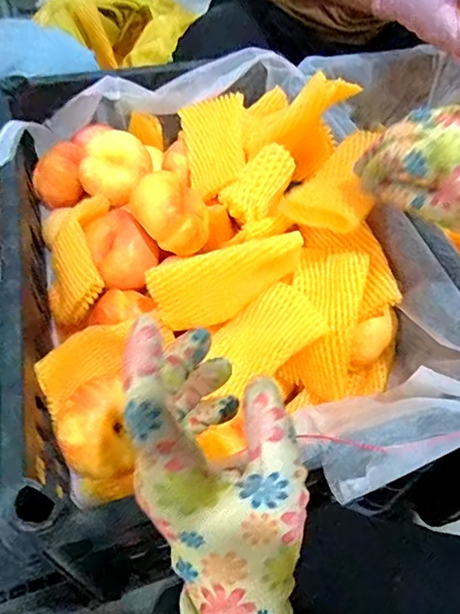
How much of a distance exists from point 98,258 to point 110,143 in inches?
5.68

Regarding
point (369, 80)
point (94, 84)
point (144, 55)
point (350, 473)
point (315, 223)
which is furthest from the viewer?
point (144, 55)

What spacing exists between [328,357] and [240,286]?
95 millimetres

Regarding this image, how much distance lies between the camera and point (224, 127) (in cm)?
50.0

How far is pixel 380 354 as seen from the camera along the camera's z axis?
17.24 inches

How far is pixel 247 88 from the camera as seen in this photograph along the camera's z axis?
1.966ft

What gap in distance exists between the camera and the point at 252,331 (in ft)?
1.345

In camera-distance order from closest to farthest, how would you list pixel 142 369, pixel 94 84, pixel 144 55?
pixel 142 369 → pixel 94 84 → pixel 144 55

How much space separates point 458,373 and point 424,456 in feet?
0.244

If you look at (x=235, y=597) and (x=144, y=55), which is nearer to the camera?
(x=235, y=597)

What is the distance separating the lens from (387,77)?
0.619 metres

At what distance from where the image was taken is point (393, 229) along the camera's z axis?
42.2cm

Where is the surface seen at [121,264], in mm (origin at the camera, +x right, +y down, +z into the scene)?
(-98, -38, 433)

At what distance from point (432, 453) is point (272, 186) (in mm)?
243

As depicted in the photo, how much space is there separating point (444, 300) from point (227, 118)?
11.28 inches

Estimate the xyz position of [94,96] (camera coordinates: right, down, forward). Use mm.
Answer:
(-149, -231, 528)

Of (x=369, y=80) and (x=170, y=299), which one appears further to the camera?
(x=369, y=80)

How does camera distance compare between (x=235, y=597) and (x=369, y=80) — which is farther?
(x=369, y=80)

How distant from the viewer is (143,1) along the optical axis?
3.395 ft

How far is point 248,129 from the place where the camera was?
0.492 meters

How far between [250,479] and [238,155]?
0.353 m

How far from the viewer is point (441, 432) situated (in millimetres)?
306

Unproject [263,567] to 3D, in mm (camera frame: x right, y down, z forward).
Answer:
(14, 112, 207)
